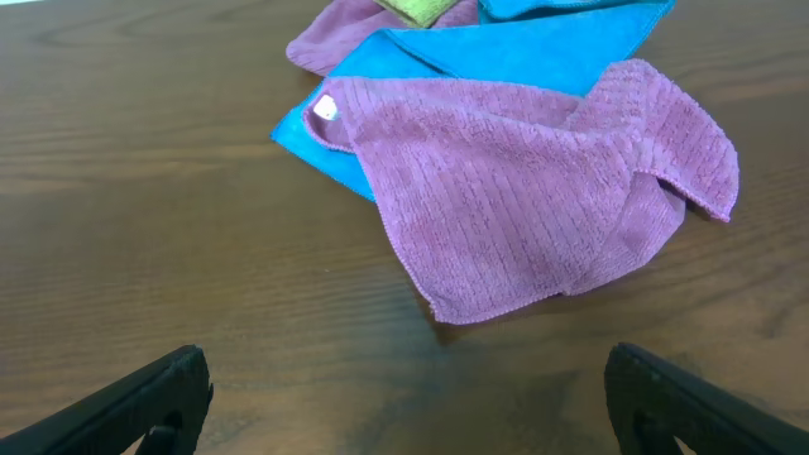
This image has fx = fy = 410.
Robot self-check: advance 0.4 m in gripper direction; still short of the purple cloth at (333, 46)? True or false?
false

The small white tag at (324, 108) within 0.1 m of the fingers' ends? True or false?
false

Where along the depth axis is the blue cloth at (551, 52), counting from the camera?
0.295 m

You're trying to reach the purple cloth at (333, 46). Move left or right?
left

